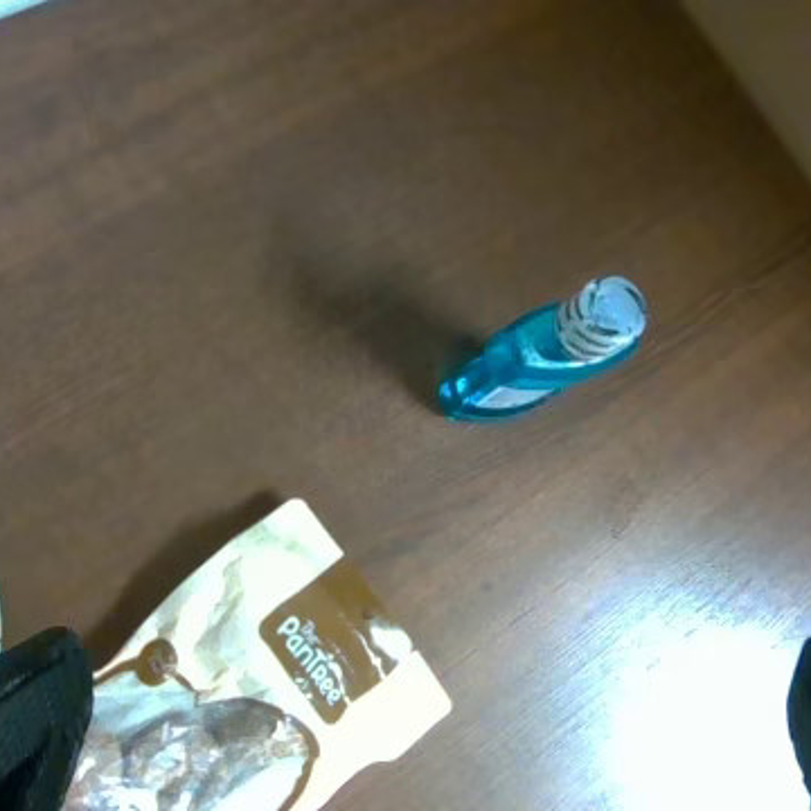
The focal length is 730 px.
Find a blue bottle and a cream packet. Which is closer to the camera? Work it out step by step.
Blue bottle: at (575, 336), depth ≈ 32.9 cm
Cream packet: at (266, 690), depth ≈ 38.3 cm
Comparison: 32.9 < 38.3
Closer: blue bottle
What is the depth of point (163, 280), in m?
0.449
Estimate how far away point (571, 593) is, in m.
0.467
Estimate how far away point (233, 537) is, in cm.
42.7
